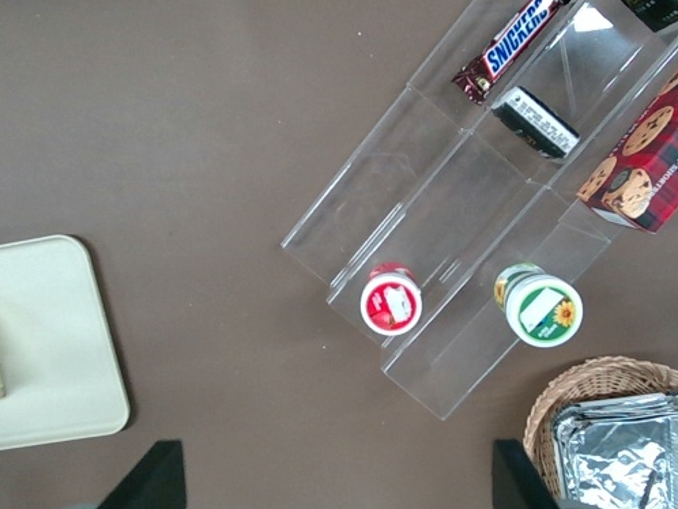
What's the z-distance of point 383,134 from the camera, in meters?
~0.598 meters

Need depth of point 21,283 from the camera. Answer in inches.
~26.8 inches

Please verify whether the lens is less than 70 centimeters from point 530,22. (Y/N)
Y

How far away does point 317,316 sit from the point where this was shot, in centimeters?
~64.7 centimeters

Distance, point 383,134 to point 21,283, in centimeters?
~46.8 centimeters

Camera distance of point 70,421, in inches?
~28.1 inches

